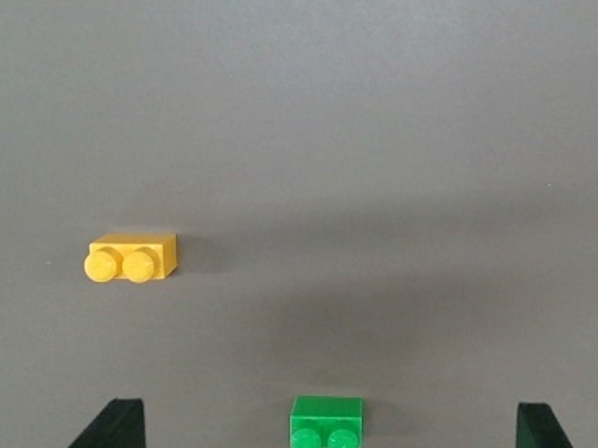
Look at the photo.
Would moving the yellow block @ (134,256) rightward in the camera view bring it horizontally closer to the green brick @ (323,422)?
yes

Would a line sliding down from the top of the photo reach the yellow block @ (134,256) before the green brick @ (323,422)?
yes

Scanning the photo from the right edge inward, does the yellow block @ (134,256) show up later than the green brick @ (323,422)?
yes

